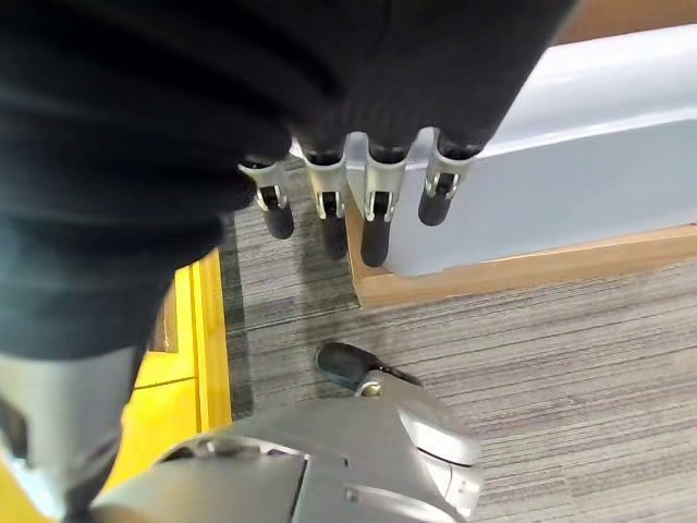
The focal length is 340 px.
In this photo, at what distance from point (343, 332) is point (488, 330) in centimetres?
26.8

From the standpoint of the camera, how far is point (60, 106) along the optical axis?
4.8 cm

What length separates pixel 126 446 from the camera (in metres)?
0.36

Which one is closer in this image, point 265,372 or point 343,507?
point 343,507

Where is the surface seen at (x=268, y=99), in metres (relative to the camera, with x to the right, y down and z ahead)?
(-0.012, -0.034, 0.065)

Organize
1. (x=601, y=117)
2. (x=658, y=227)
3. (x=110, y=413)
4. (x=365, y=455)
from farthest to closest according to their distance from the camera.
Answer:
(x=658, y=227)
(x=601, y=117)
(x=365, y=455)
(x=110, y=413)

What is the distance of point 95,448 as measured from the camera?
9.5 centimetres

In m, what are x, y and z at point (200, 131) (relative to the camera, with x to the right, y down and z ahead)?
(-0.023, -0.026, 0.061)

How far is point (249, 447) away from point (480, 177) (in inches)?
8.70

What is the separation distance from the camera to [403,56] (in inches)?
2.55

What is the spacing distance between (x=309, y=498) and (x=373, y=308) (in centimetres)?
56.2

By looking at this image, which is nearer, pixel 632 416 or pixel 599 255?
pixel 599 255

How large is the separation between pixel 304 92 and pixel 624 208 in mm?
386

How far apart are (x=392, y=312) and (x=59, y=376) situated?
609 mm

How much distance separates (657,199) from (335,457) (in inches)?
14.66

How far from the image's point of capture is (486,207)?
292mm

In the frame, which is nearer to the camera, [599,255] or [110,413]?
[110,413]

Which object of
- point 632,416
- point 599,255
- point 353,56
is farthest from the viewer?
point 632,416

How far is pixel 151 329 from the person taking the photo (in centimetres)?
7.8

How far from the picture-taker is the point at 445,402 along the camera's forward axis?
0.61m

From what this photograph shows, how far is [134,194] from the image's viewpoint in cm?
5.9

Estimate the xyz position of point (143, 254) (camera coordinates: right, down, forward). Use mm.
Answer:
(-36, -5, 64)

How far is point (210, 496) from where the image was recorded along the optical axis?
0.342ft
